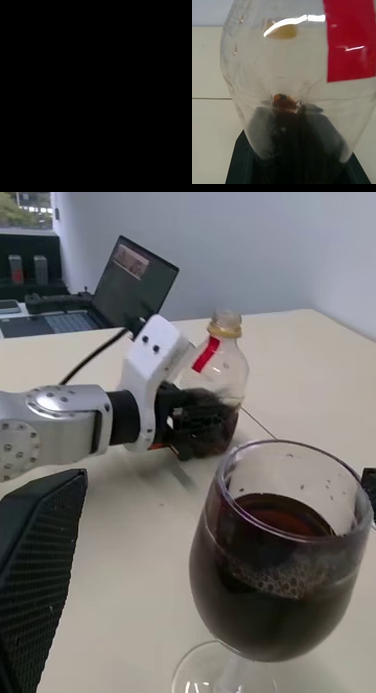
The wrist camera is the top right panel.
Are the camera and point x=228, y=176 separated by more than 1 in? Yes
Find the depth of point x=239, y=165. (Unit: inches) 2.3 in
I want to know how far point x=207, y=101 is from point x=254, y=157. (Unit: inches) 5.7 in
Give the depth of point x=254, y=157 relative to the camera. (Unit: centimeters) 6.1 cm
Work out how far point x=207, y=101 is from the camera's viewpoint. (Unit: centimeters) 18.0 cm
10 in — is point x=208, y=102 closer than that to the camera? Yes
